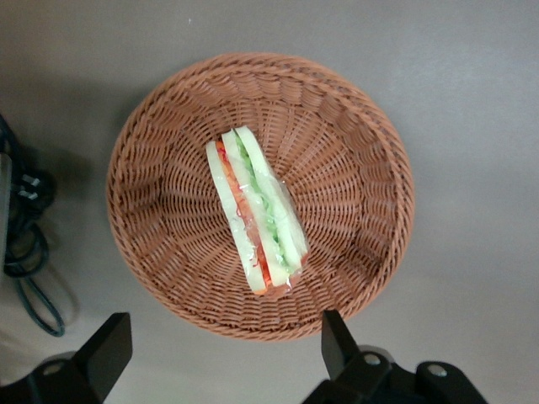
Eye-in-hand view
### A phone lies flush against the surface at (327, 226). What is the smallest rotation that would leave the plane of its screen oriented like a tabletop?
approx. 4 degrees

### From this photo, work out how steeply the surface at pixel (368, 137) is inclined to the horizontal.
approx. 63 degrees

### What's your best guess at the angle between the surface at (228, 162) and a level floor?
approx. 41 degrees

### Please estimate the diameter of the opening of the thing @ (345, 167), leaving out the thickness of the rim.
approx. 27.3 centimetres

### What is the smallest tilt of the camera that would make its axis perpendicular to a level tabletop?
approx. 20 degrees

